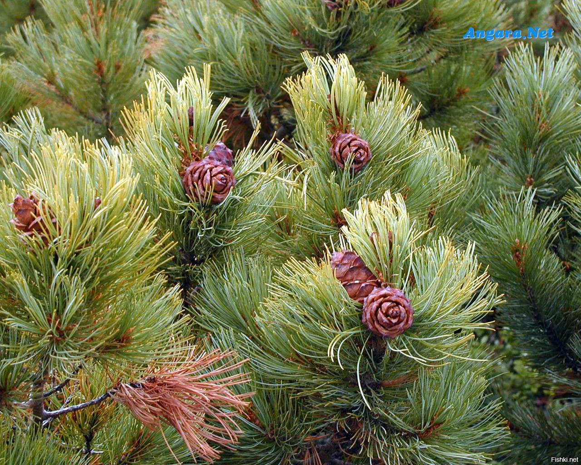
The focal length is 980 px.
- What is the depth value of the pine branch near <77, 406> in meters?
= 0.677
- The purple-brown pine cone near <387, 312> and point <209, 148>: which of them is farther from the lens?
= point <209, 148>
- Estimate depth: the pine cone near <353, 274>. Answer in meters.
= 0.668
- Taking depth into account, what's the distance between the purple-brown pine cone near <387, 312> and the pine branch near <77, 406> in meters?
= 0.224
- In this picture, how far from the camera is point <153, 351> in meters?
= 0.662
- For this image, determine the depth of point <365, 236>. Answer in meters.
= 0.659
